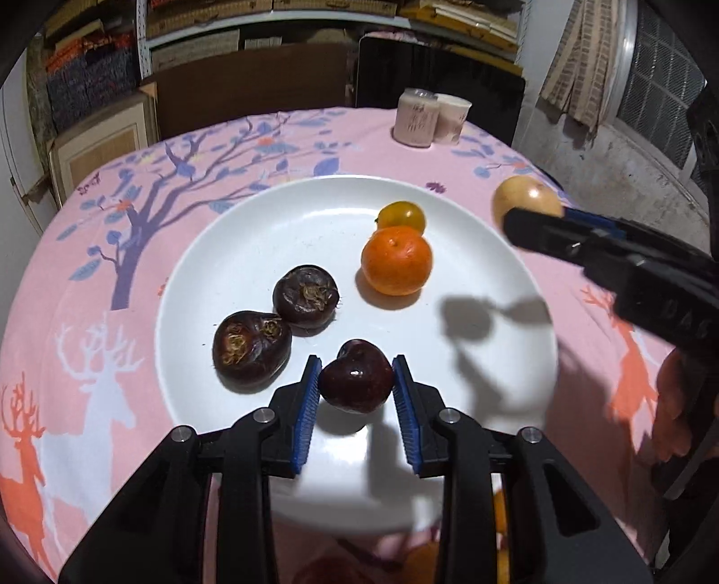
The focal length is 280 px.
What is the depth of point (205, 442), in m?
0.068
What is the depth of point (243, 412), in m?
0.132
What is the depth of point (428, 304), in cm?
19.2
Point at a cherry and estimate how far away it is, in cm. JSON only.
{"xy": [357, 382], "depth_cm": 10.5}
